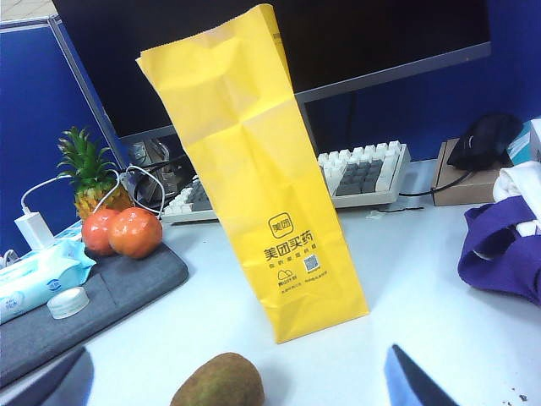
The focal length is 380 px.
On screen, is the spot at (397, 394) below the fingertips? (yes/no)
yes
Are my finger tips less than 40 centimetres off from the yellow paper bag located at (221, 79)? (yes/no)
yes
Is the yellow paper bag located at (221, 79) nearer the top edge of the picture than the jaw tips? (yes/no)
yes
